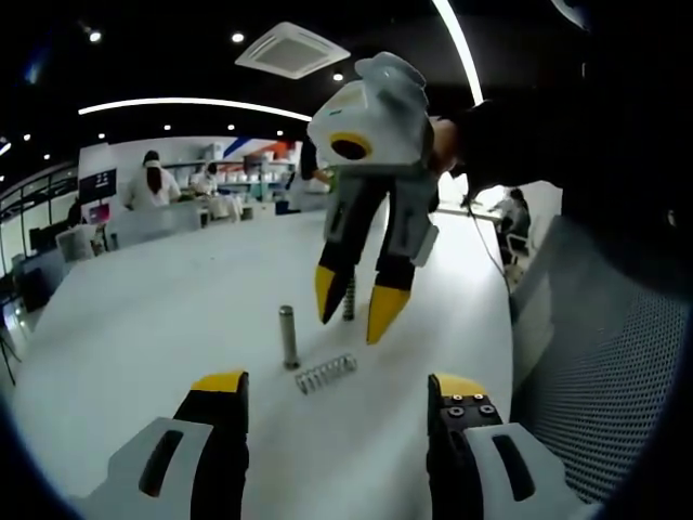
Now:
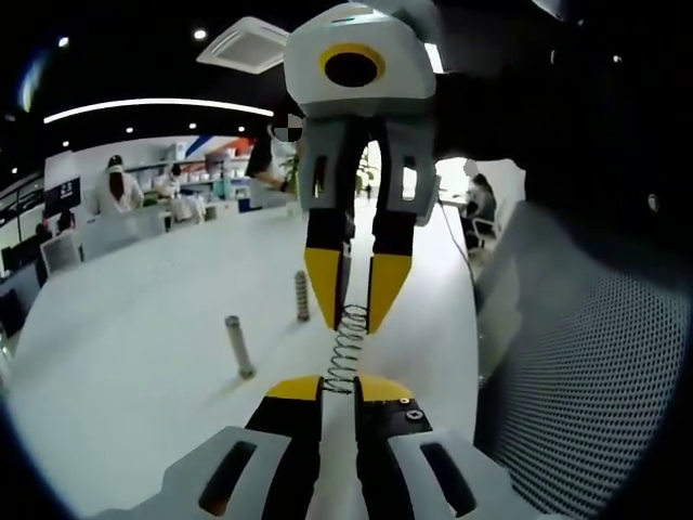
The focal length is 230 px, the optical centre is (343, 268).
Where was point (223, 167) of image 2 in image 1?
[261, 169]
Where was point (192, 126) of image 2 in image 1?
[230, 127]
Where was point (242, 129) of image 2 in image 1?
[280, 133]
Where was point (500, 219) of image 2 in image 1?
[534, 236]
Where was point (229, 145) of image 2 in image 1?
[267, 148]
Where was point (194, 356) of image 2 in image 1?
[236, 344]
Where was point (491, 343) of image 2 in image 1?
[524, 351]
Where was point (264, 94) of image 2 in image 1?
[304, 99]
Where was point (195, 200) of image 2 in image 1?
[232, 200]
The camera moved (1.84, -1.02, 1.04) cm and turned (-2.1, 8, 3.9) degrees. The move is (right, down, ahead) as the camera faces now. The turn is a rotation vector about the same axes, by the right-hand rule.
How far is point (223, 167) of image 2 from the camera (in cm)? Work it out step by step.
In image 1: (261, 169)
Lens distortion: too large to triangulate
Estimated depth ≈ 363.9 cm
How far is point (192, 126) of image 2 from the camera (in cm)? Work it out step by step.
In image 1: (230, 127)
Lens distortion: too large to triangulate
Estimated depth ≈ 315.2 cm
